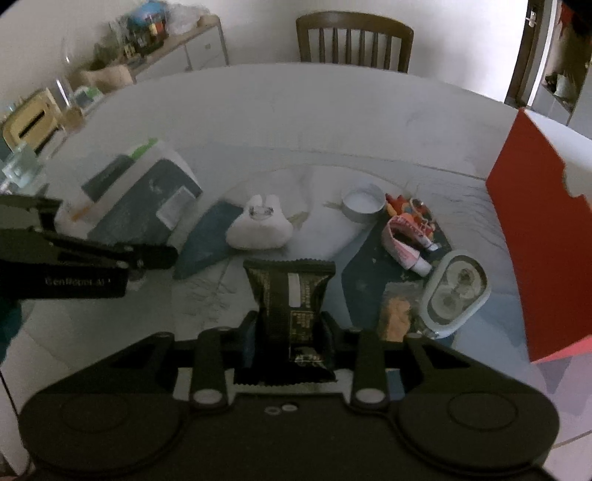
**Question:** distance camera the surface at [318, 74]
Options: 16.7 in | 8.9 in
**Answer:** 16.7 in

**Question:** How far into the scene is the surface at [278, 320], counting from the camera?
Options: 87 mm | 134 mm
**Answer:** 134 mm

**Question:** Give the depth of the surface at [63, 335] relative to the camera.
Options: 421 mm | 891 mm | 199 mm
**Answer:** 199 mm

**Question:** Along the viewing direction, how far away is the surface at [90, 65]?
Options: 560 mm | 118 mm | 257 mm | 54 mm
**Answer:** 560 mm

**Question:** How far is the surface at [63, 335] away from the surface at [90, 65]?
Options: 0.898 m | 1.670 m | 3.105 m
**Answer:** 0.898 m

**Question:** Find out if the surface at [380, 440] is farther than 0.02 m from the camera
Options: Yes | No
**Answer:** Yes

